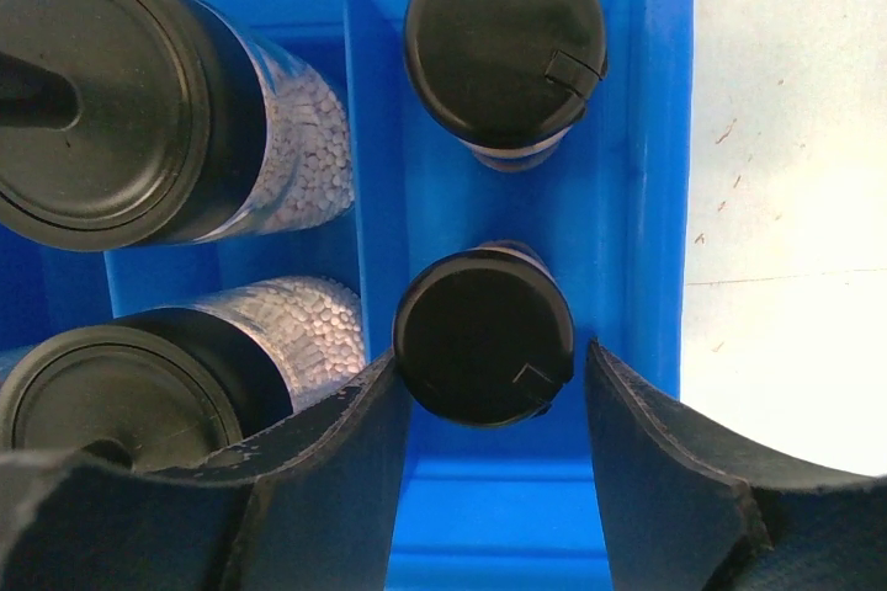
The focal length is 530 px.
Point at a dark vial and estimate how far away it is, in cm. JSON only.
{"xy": [504, 56], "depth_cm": 10.4}
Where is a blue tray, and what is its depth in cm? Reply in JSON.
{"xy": [497, 511], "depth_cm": 19.6}
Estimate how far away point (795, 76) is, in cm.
20.3
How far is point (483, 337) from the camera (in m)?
0.115
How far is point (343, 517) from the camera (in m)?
0.082
